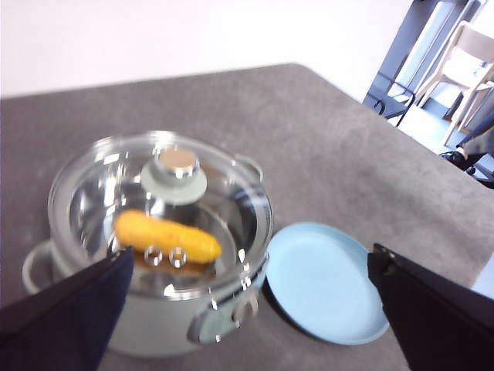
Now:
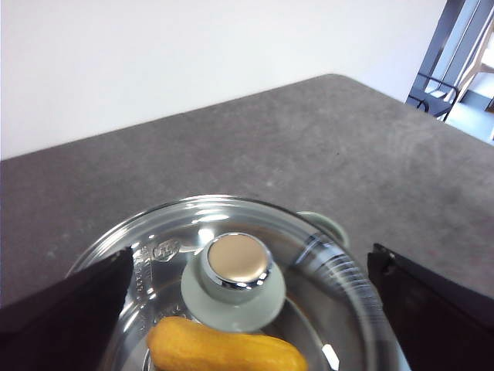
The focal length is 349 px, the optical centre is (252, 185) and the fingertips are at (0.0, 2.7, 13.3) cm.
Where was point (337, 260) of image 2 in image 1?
[249, 185]
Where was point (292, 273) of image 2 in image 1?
[218, 194]
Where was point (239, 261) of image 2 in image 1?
[178, 161]
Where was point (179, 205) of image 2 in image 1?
[145, 134]
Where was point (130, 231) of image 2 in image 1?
[111, 147]
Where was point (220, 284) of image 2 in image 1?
[165, 173]
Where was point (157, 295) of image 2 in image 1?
[127, 202]
